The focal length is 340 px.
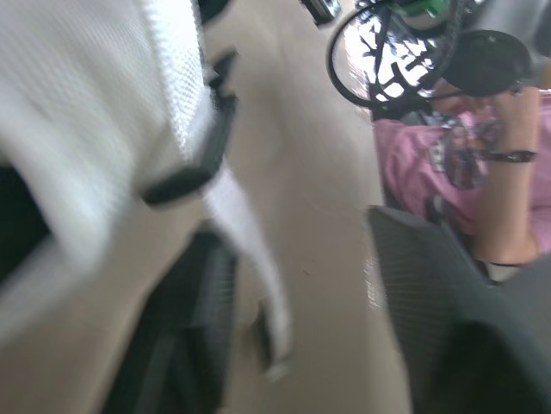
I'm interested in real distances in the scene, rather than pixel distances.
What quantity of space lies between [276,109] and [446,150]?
2.257 ft

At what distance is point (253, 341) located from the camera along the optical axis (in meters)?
0.128

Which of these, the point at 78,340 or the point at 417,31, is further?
the point at 417,31

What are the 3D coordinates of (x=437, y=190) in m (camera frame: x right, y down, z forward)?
(0.355, -0.034, 0.753)

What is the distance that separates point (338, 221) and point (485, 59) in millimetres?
155

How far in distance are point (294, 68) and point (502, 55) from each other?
0.145m

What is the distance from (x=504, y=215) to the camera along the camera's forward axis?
623 millimetres

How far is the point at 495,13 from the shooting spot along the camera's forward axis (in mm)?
226

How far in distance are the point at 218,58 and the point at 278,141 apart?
0.062 m

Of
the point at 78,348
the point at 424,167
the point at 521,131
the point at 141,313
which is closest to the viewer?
the point at 141,313

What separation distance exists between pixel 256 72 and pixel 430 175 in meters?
0.647

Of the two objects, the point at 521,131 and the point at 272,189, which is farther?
the point at 521,131

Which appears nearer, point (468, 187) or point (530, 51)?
point (530, 51)

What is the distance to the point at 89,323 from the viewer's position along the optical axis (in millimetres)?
94

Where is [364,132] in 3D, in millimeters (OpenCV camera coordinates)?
(78, -66, 306)

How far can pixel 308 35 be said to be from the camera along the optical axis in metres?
0.319

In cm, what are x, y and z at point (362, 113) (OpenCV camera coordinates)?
(8.1, -8.7, 32.3)

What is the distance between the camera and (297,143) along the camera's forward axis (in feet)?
0.729

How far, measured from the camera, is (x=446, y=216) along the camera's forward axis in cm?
66.0

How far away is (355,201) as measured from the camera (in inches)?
9.39

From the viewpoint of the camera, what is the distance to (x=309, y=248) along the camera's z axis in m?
0.180

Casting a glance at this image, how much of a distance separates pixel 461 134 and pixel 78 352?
2.898 ft

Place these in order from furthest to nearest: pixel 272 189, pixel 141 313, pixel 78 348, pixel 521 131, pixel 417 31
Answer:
pixel 521 131
pixel 417 31
pixel 272 189
pixel 78 348
pixel 141 313
